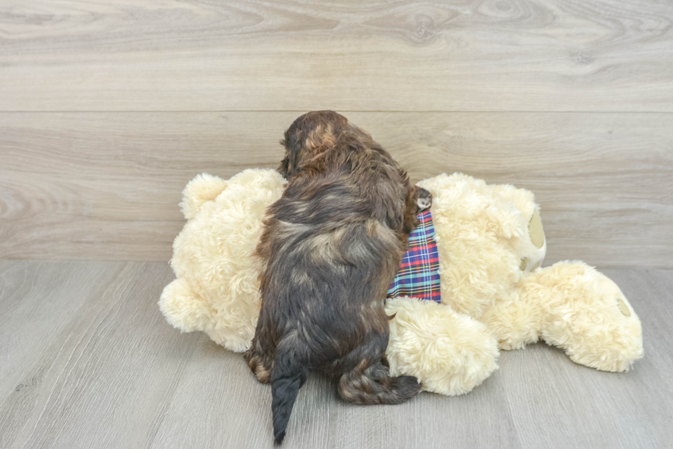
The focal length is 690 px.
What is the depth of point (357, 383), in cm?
58.6
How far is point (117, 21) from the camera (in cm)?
71.5
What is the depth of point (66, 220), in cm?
82.7
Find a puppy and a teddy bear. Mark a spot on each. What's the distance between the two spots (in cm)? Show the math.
Puppy: pixel (333, 265), depth: about 56.8 cm
Teddy bear: pixel (419, 326), depth: about 59.7 cm
Offset across the image: about 9.3 cm
Depth offset = 59.7 - 56.8 = 2.9 cm
Straight-line distance = sqrt(offset across the image^2 + depth offset^2) = sqrt(9.3^2 + 2.9^2) = 9.7 cm
